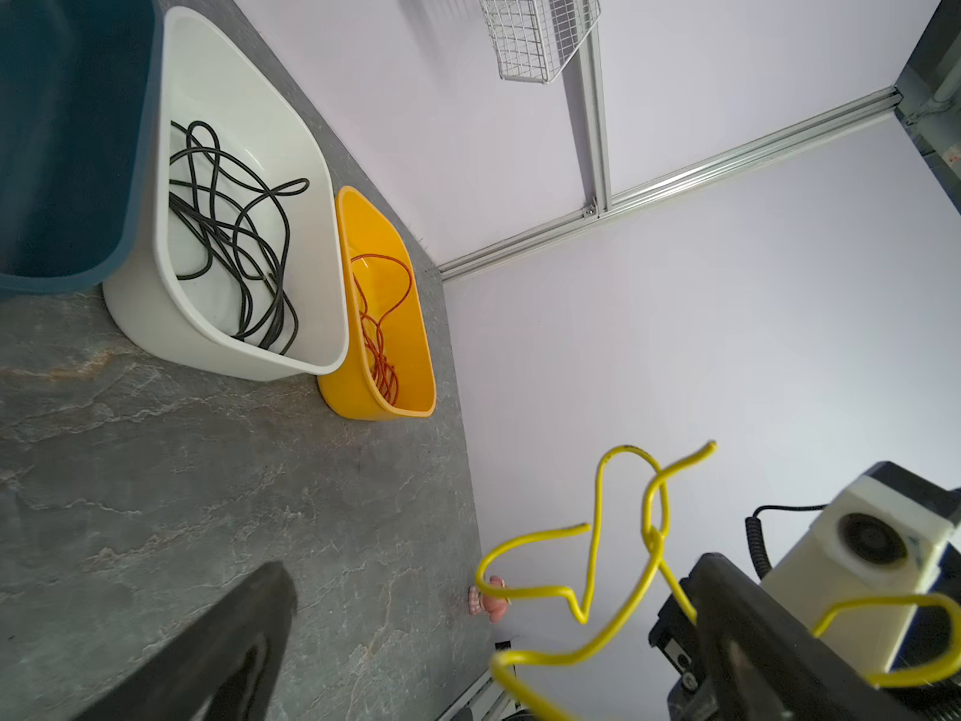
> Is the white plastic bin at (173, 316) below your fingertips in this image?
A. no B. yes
A
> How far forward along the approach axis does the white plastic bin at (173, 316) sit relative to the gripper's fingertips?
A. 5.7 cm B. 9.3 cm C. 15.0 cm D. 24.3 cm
C
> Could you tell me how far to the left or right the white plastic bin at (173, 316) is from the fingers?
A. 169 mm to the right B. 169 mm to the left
B
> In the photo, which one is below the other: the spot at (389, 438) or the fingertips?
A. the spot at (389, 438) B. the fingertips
B
